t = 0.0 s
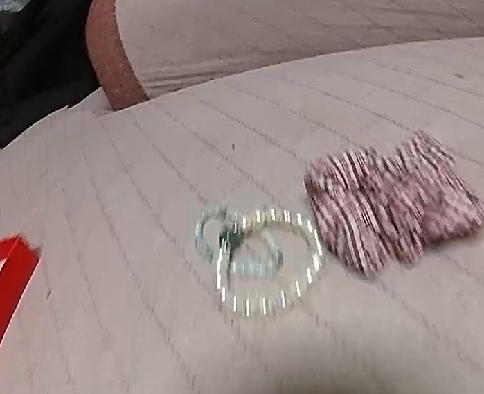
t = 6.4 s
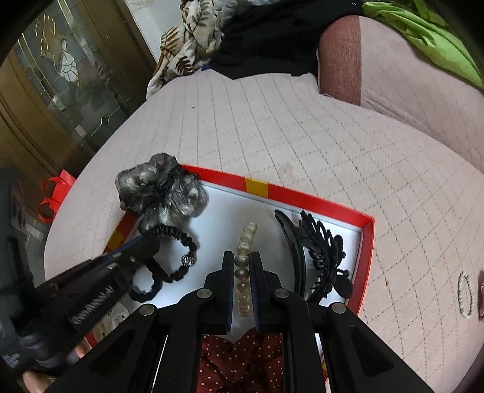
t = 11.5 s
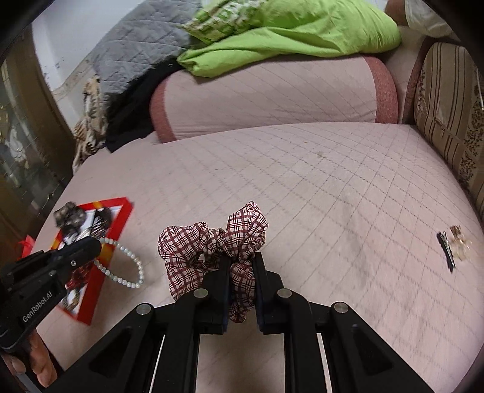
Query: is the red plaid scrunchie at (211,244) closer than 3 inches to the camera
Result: Nope
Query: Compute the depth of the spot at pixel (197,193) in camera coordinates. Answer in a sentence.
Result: The depth is 13.0 inches.
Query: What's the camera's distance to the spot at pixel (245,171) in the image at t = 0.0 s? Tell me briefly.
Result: Roughly 12.3 inches from the viewpoint.
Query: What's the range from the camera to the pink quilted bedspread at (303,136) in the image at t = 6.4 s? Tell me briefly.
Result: 9.9 inches from the camera.
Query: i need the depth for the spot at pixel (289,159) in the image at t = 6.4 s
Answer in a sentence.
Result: It's about 9.2 inches away.
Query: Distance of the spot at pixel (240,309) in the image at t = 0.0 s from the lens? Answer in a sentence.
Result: It's 8.5 inches away.
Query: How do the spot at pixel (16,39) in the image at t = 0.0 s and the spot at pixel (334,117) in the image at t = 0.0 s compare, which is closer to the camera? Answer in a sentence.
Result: The closer one is the spot at pixel (334,117) in the image at t = 0.0 s.
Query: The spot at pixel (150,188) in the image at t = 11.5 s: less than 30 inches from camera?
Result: Yep
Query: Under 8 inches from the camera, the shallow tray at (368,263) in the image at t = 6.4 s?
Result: Yep
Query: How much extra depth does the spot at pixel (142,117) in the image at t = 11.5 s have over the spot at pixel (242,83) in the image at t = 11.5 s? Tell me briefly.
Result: 6.4 inches farther.
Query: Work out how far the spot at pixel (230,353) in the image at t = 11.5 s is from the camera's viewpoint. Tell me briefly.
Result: Estimated at 6.1 inches.
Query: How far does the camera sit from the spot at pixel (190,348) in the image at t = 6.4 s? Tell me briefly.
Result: About 1.8 inches from the camera.
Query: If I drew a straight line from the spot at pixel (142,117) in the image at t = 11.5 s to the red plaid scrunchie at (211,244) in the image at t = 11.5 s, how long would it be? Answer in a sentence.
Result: That's roughly 27.1 inches.
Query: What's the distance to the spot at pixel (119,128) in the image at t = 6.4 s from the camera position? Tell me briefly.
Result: Depth: 18.8 inches.
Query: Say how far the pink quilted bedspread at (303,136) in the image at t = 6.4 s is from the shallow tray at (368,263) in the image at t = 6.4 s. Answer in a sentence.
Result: That's roughly 7.8 inches.
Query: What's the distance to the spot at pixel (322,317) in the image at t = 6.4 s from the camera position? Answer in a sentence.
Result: I'd estimate 2.5 inches.
